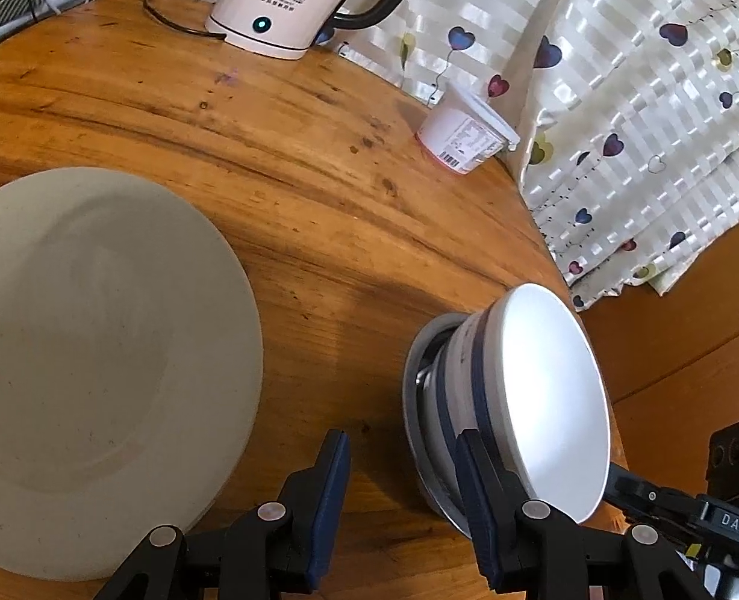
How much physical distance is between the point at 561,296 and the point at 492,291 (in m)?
0.184

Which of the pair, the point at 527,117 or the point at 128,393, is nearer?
the point at 128,393

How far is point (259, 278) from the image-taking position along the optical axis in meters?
0.187

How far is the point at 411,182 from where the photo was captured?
355 millimetres

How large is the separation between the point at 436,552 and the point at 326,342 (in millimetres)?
123

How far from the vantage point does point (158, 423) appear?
0.099 m

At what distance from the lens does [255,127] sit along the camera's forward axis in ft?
0.853

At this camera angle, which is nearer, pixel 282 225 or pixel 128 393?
pixel 128 393

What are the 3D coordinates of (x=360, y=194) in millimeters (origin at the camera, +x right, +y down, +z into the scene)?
(-8, -85, 287)

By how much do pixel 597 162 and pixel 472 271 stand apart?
0.699 metres

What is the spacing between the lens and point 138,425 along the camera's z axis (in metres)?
0.096

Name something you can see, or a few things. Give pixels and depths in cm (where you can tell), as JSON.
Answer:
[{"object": "round wooden table", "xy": [294, 183], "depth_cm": 24.7}, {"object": "big pale plate", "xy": [95, 364], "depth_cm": 10.5}, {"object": "small white tub", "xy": [465, 135], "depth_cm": 40.0}, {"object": "heart curtain", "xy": [672, 93]}]

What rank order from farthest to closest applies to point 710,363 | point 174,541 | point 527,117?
point 710,363 > point 527,117 > point 174,541

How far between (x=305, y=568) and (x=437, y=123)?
0.456 m

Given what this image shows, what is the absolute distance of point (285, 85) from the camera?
334 millimetres

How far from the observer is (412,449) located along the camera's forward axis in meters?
0.132

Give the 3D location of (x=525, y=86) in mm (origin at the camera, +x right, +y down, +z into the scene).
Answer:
(264, -392, 539)

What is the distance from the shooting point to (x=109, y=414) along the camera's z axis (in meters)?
0.097
